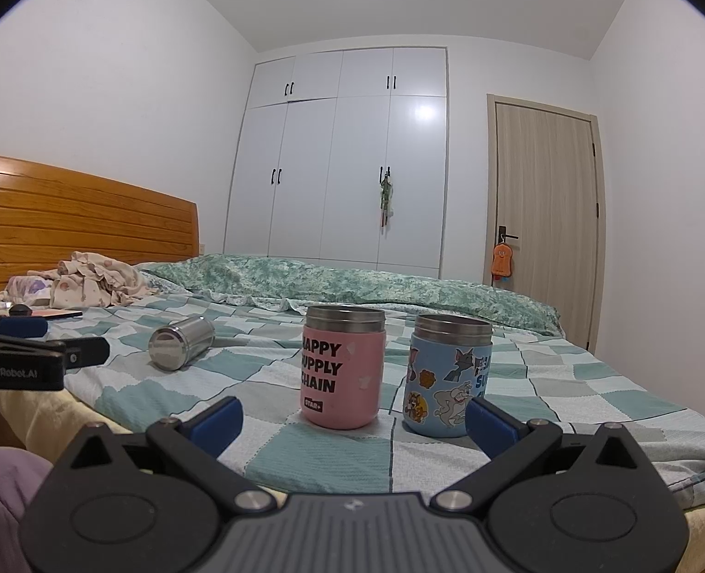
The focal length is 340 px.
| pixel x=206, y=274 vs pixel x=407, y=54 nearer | Pixel x=206, y=274 |
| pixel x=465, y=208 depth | 2.18 meters |
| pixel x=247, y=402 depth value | 0.34 meters |
